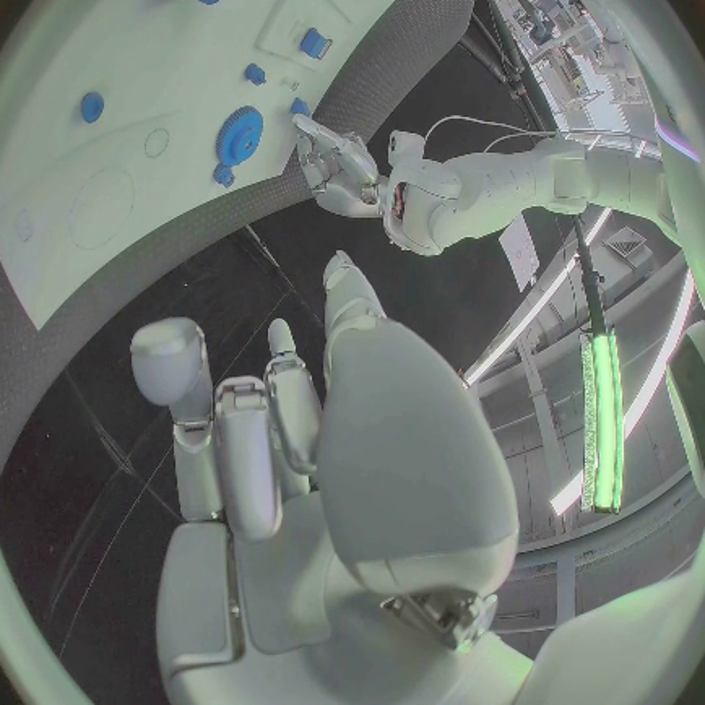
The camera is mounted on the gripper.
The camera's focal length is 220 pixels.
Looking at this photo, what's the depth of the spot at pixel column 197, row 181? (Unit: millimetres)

Approximately 188 mm

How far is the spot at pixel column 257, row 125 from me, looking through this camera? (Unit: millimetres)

Approximately 189 mm

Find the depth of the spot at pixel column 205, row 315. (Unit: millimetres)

Approximately 709 mm

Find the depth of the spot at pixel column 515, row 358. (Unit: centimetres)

Approximately 246.3 cm

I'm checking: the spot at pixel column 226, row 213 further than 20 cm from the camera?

Yes

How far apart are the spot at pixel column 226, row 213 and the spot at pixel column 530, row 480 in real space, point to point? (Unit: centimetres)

Approximately 331.5 cm

